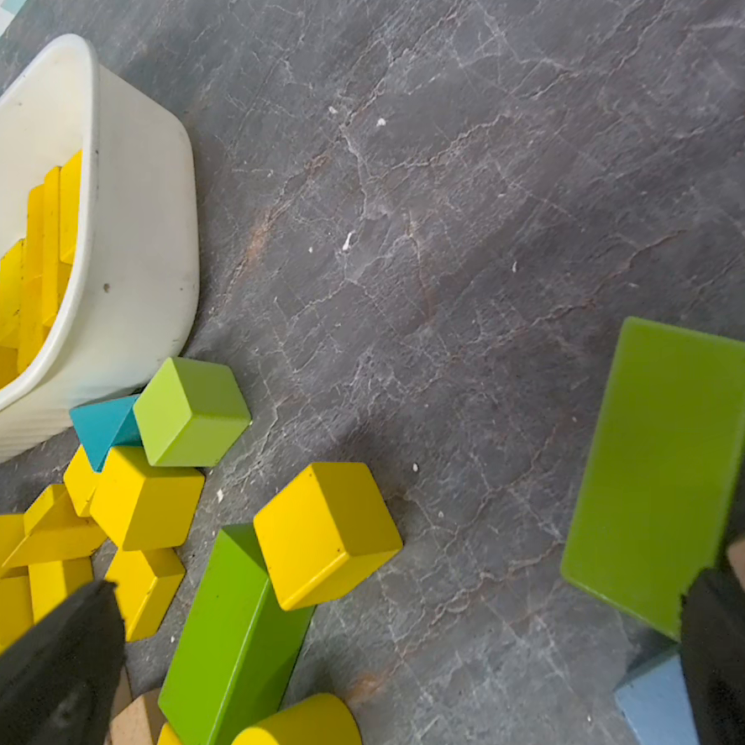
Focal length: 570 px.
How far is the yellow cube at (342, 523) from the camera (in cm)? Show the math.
Real span ~ 4.1 cm
Edges: (264, 559), (385, 504)
Span in the image = sqrt((385 - 264)**2 + (559 - 504)**2) = 133 px
Depth = focal length * real span / span in the image = 570 * 4.1 / 133 = 17.6 cm
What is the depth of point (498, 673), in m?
0.160
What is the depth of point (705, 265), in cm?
15.1
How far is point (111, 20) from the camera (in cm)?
40.9
